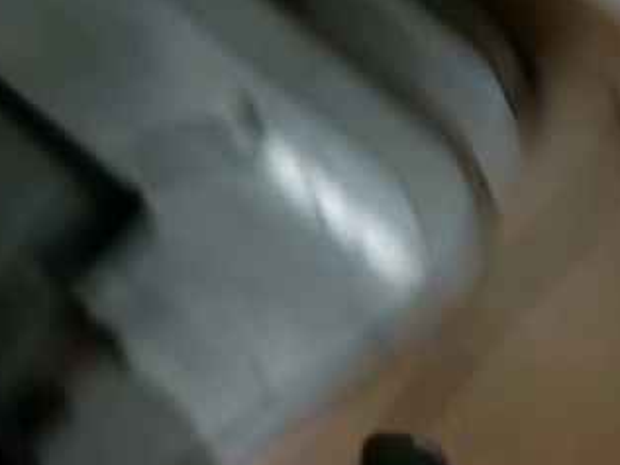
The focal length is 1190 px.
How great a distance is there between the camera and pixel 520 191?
36.8cm

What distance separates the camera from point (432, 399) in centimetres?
40.8

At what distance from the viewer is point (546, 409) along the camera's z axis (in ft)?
1.301

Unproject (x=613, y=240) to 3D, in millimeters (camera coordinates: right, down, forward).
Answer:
(88, 2, 366)

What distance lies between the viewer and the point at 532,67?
1.143 ft

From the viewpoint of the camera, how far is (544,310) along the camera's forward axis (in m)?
0.382

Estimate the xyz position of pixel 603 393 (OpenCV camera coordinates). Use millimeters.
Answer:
(90, 50, 388)

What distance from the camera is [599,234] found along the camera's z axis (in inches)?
14.42

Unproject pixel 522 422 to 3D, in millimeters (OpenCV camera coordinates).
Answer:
(68, 61, 401)

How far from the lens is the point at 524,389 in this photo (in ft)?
1.297

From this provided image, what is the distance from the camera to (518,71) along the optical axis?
35.0 cm

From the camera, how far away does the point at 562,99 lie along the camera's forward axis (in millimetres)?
350
